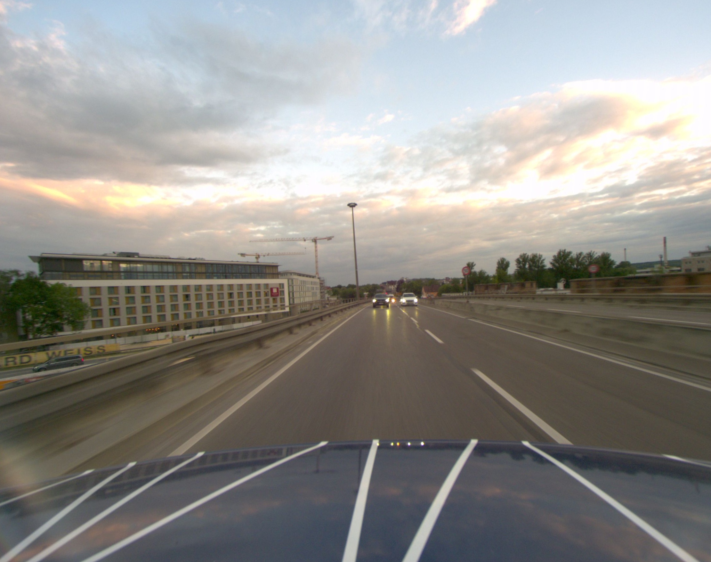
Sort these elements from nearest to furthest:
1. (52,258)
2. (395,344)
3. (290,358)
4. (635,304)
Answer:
(290,358) → (395,344) → (635,304) → (52,258)

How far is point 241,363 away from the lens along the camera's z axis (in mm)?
6638

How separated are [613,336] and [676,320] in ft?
23.5

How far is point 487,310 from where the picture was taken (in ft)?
51.5

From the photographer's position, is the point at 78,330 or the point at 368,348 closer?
the point at 368,348

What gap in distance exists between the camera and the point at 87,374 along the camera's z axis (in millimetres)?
44079

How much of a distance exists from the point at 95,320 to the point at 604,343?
345 ft

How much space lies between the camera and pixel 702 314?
12.0m

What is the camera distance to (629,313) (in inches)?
545

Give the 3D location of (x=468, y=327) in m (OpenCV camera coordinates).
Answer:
(5.12, 2.06, 12.50)

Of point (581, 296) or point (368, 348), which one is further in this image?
point (581, 296)

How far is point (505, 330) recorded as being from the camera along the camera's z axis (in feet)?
36.1

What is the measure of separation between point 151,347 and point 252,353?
2734 inches

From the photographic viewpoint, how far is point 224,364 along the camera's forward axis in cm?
604

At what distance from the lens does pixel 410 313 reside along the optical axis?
22.7 m

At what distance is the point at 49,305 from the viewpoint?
6220 centimetres

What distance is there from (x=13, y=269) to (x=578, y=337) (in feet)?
290

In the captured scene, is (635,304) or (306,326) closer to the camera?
(306,326)

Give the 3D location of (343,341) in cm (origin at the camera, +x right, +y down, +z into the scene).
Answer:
(-35, 210, 1003)

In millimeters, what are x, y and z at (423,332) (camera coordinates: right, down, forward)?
(2797, 2079, 11457)

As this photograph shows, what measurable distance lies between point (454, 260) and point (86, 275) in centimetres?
9856

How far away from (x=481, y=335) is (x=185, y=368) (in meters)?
8.99

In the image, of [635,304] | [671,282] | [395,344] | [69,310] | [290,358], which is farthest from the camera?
[69,310]
